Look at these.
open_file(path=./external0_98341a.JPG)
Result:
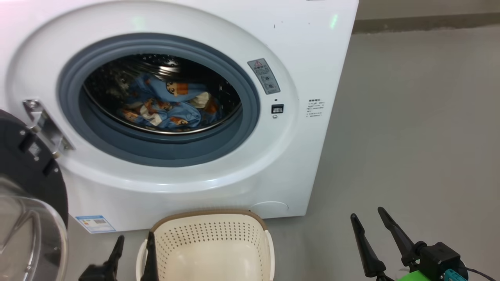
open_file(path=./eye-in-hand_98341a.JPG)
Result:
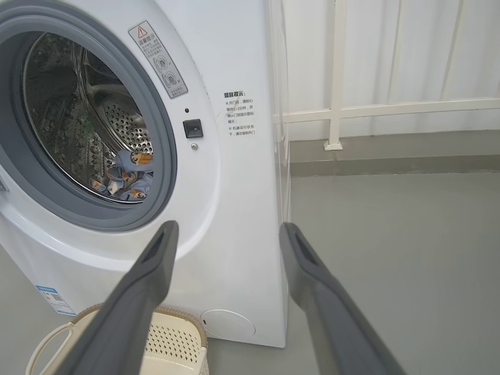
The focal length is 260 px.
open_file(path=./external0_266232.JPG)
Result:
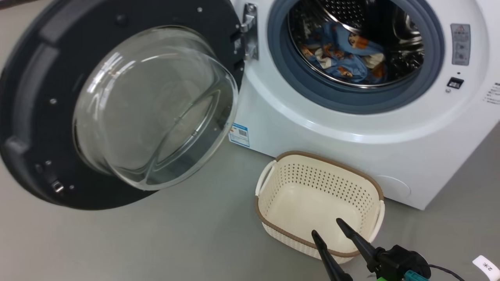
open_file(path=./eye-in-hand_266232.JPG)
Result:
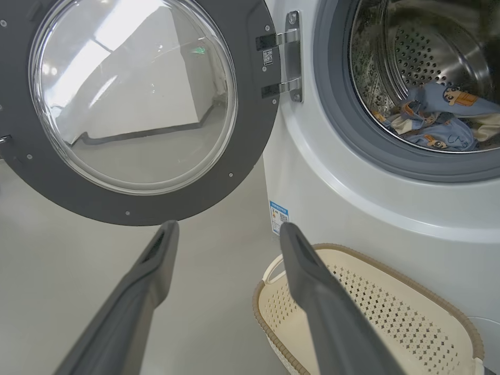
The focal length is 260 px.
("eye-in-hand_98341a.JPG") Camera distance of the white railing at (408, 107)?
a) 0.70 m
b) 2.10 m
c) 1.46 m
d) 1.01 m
d) 1.01 m

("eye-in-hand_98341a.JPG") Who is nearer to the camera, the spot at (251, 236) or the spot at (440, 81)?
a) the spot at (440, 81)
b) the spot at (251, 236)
b) the spot at (251, 236)

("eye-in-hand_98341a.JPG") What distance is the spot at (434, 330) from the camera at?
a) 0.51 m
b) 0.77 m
a) 0.51 m

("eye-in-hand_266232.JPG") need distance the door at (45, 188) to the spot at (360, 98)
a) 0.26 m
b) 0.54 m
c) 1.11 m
b) 0.54 m

